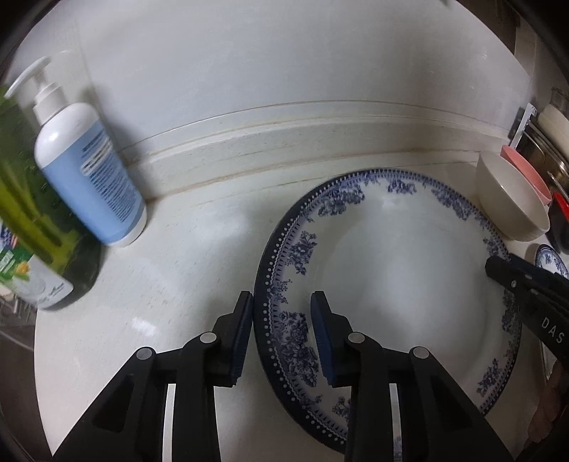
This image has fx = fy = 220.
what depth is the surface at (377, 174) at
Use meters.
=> The camera is 0.157 meters from the surface at (377, 174).
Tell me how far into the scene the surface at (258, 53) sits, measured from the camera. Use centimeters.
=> 12.4 centimeters.
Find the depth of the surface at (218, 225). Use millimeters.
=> The depth is 170 millimeters.
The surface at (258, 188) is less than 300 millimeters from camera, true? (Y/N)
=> Y.
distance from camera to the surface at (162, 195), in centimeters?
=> Somewhere near 19.0 centimeters.
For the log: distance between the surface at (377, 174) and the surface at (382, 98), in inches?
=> My estimate is 4.1 inches.
